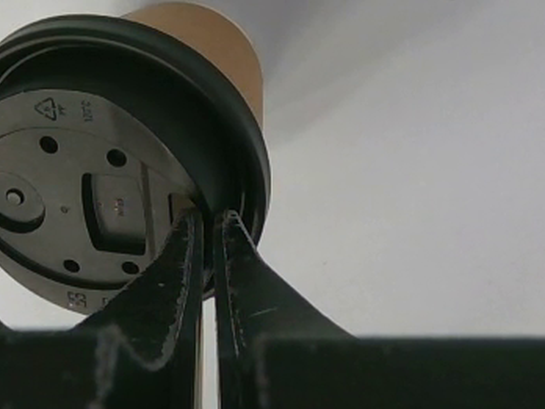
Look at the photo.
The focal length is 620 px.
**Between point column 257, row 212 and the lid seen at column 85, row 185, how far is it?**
0.044 meters

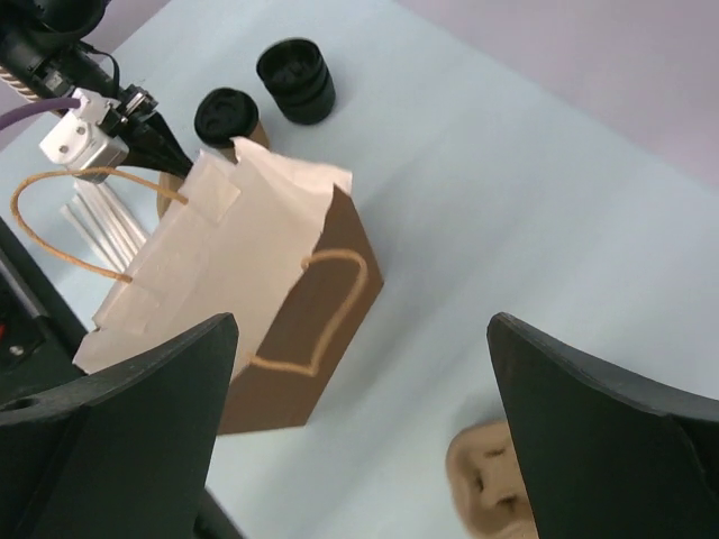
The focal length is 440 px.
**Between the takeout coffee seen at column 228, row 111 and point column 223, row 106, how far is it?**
0.014 meters

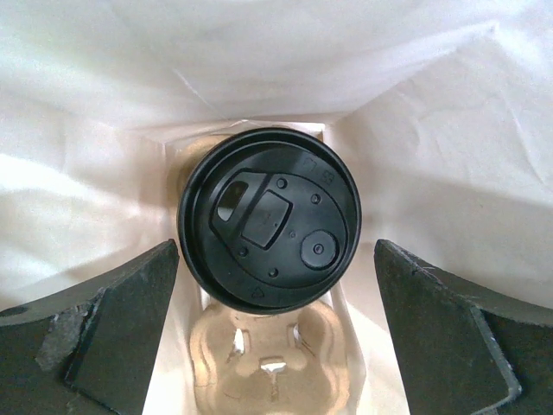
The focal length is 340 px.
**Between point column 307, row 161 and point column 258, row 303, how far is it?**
0.064 meters

